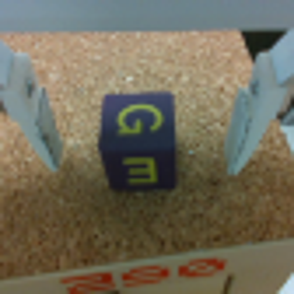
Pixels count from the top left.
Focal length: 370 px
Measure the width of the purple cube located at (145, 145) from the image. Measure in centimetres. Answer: Roughly 3 centimetres.
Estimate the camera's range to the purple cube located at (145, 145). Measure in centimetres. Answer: The depth is 16 centimetres.
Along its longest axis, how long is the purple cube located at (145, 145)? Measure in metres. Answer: It's 0.05 metres long.
